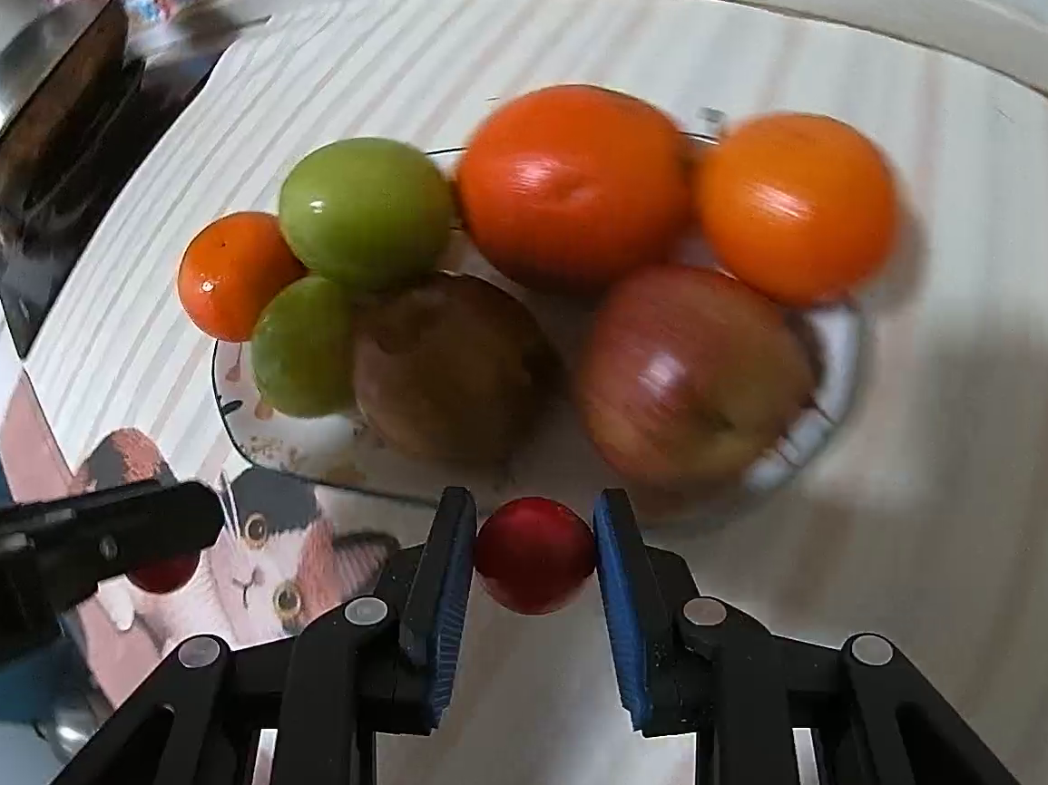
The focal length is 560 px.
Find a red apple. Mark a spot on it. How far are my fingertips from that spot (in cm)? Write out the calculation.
Where the fingertips would meet: pixel (537, 516), depth ≈ 12.9 cm
Red apple: pixel (695, 373), depth ≈ 13.5 cm
Ahead = object depth - fingertip depth = 13.5 - 12.9 = 0.6 cm
Right of the fingertips ≈ 3.9 cm
Down from the fingertips ≈ -3.4 cm
Distance = √(ahead² + right² + down²) = √(0.6² + 3.9² + (-3.4)²) = 5.2 cm
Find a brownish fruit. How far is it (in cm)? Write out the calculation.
Location: (457, 370)
Edges: (451, 462), (463, 276)
Apparent span = √((463 - 451)² + (462 - 276)²) = 186 px
Real span ≈ 5.9 cm
Depth = focal length · real span / apparent span = 560 · 5.9 / 186 = 17.8 cm
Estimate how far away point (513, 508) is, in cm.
12.0
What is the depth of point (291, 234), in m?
0.176
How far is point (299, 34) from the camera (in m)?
0.439
